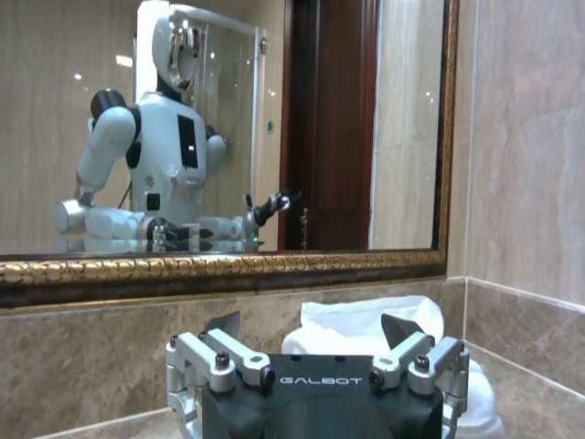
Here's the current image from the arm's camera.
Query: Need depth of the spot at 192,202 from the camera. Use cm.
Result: I'd say 98.1 centimetres.
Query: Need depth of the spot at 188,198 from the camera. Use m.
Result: Around 0.964 metres.
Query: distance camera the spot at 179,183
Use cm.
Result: The camera is 90.8 centimetres from the spot at 179,183.
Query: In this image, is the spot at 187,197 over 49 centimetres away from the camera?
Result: Yes.
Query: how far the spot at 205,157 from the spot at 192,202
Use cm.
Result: Straight line: 12.7 centimetres.
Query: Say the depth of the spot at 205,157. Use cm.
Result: Approximately 101.7 centimetres.
